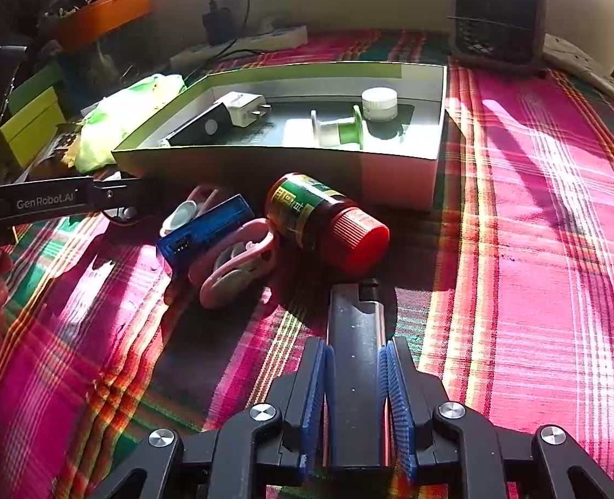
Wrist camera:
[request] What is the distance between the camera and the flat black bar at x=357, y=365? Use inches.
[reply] 4.4 in
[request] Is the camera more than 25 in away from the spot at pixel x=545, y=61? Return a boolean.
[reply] false
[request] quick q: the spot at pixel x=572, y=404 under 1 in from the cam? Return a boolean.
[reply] false
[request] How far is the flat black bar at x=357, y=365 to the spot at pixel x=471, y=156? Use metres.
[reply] 0.165 m
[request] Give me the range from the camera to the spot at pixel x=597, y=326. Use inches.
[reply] 4.2 in
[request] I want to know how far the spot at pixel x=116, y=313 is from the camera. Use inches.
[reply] 6.6 in
